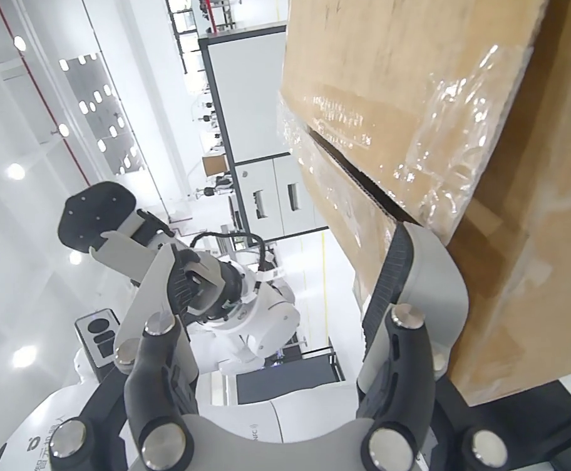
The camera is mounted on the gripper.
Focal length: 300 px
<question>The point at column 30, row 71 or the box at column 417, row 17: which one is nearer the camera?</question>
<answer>box at column 417, row 17</answer>
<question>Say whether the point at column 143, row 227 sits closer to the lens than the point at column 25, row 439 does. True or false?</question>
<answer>true</answer>
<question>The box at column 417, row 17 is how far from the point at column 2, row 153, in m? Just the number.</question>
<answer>5.55</answer>
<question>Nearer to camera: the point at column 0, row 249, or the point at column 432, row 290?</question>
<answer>point at column 432, row 290</answer>
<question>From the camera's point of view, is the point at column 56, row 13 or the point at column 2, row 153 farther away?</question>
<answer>point at column 56, row 13</answer>
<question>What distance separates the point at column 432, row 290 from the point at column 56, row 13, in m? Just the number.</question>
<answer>6.96</answer>
